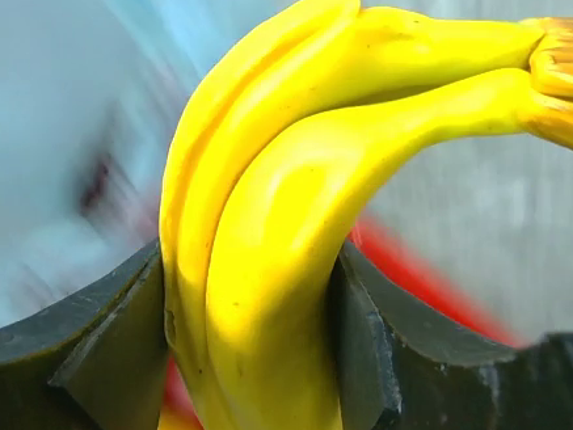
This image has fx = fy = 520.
How far from the camera would you say the spot at pixel x=260, y=378 is (mm)? A rough figure will do.

116 millimeters

How far from the camera would you say the spot at pixel x=317, y=316 is (mm)? A rough figure will do.

118 millimeters

How far from the camera would you say the spot at pixel x=276, y=66 is (mm)? A rough figure will do.

108 millimeters

How far from the camera would you say the spot at pixel x=400, y=272 is (mm)? A rough figure will do.

386 millimeters

How far from the camera would you say the spot at pixel x=283, y=277 is (mm)? A rough figure will do.

107 millimeters

How far from the camera would you say the spot at pixel x=399, y=351 is (mm)? A rough figure will do.

72 millimeters

Between the spot at pixel x=231, y=114 and the spot at pixel x=283, y=277, what's the distance (mm)? A rough figure will do.

36 millimeters

how far is the spot at pixel x=276, y=66 from the spot at pixel x=260, y=378 in real life
Use mm. A rough figure will do.

68 millimeters

